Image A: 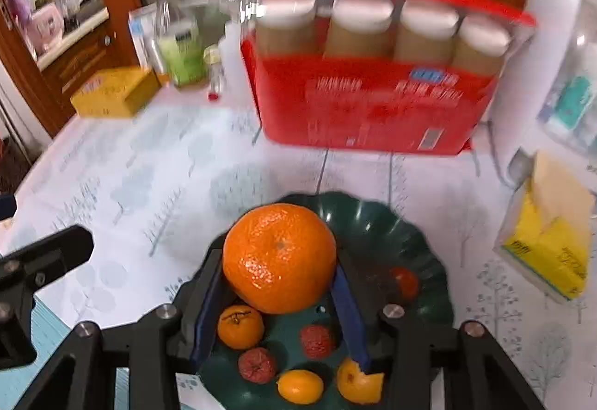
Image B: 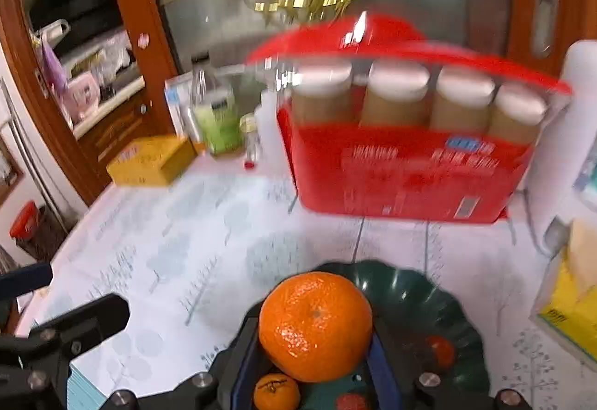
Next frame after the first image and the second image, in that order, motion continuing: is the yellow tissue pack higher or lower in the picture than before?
Lower.
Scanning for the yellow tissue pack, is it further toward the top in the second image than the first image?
No.
